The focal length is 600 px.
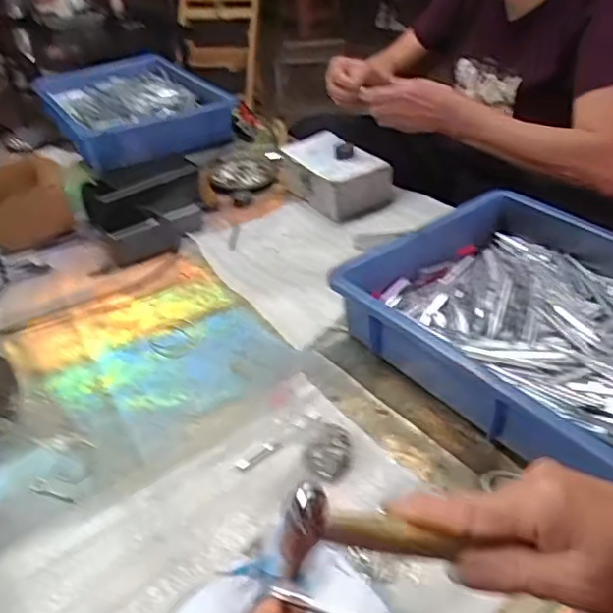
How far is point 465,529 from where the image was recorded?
270 millimetres

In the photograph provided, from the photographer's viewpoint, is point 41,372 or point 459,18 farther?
point 459,18

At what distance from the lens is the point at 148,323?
2.189 ft

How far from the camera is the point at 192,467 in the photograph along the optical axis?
505 millimetres

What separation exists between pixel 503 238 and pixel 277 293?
0.280m

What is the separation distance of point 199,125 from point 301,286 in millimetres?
481

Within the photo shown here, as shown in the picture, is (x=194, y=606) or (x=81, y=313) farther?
(x=81, y=313)

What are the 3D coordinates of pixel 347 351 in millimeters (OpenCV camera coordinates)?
(42, 47, 619)

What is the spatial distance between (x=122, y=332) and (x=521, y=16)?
0.701 m

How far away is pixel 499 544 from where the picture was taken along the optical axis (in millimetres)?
269

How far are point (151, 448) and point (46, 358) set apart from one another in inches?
6.99

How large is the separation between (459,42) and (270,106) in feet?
5.873

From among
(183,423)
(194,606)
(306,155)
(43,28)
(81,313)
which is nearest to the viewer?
(194,606)

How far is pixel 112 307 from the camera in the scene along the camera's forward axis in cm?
69.0

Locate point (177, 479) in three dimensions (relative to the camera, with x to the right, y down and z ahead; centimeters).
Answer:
(-10.7, 14.4, 49.4)

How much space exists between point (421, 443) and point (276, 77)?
2.395 metres

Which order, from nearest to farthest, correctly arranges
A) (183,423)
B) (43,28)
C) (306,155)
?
1. (183,423)
2. (306,155)
3. (43,28)

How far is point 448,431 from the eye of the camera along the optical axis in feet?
1.739

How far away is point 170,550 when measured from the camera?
17.23 inches

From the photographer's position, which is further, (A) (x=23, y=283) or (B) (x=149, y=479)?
(A) (x=23, y=283)

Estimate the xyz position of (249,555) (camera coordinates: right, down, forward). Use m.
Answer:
(-0.038, 0.165, 0.395)

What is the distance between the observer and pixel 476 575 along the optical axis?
0.271 m

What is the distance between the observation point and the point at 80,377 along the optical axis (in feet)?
1.956
